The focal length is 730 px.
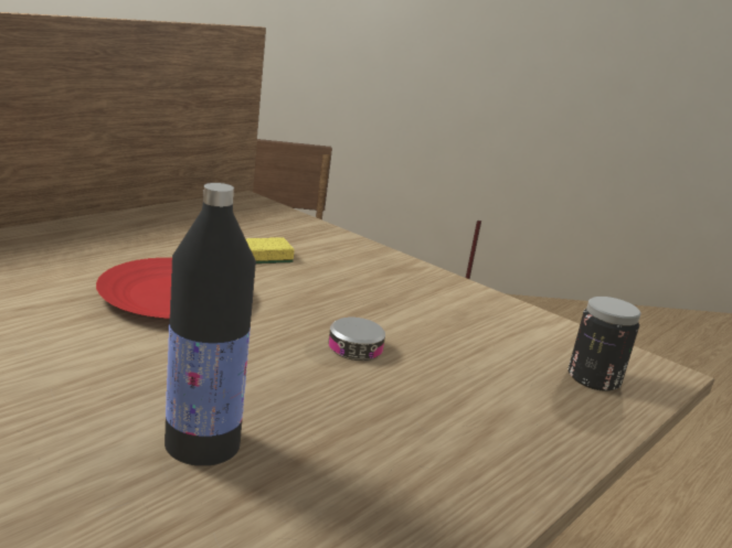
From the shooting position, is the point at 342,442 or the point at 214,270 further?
the point at 342,442

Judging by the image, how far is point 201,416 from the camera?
0.78 m

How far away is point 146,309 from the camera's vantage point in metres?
1.14

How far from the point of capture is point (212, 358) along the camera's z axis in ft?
2.50

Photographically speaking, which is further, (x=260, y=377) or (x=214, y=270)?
(x=260, y=377)

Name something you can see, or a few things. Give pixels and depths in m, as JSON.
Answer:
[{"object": "sponge", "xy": [271, 250], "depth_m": 1.400}, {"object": "bottle", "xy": [209, 334], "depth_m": 0.749}, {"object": "jar", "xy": [604, 343], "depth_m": 1.082}, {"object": "can", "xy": [357, 339], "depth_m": 1.081}]

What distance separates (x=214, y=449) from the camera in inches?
31.72

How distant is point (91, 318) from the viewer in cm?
109.7

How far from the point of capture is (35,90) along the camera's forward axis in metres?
1.35

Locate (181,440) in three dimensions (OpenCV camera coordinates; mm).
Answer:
(-204, 185, 799)

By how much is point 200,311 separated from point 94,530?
0.770 feet

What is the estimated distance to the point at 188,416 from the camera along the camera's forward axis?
0.79 metres

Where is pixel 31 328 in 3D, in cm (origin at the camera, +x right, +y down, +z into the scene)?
(-48.9, 7.9, 104.2)

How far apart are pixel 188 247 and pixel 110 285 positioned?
0.51 m

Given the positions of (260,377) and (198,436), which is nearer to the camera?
(198,436)

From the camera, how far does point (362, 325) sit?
44.31 inches

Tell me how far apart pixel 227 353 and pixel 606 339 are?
1.912 ft

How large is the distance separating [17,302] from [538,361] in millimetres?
823
